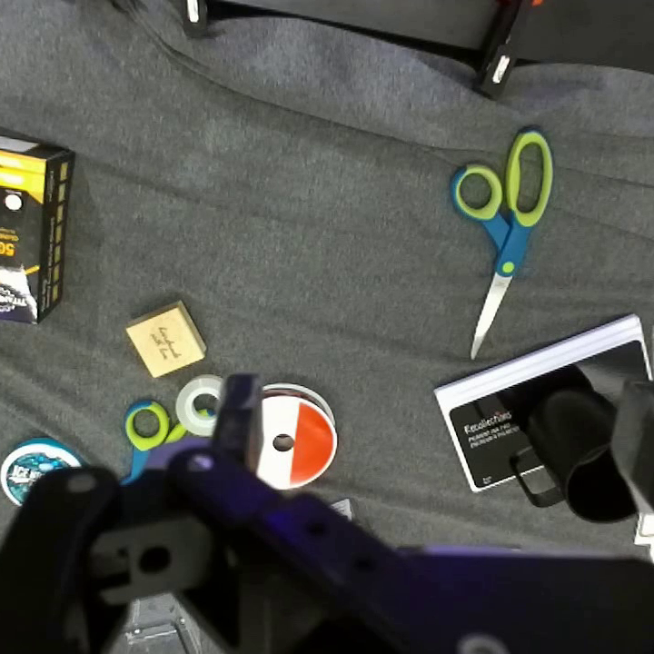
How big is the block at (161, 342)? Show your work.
True span ~ 5.4 cm
Opposite edges: (139, 354), (195, 326)
Span in the image = sqrt((195 - 139)**2 + (354 - 326)**2) = 63 px
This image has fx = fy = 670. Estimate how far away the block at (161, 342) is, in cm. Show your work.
Distance from the camera = focal length * true span / span in the image = 670 * 5.4 / 63 = 57.4 cm
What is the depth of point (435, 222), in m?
0.566
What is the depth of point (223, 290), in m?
0.577
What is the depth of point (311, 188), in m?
0.548
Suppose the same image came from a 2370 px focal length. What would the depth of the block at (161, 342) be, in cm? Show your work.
Distance from the camera = focal length * true span / span in the image = 2370 * 5.4 / 63 = 203.1 cm
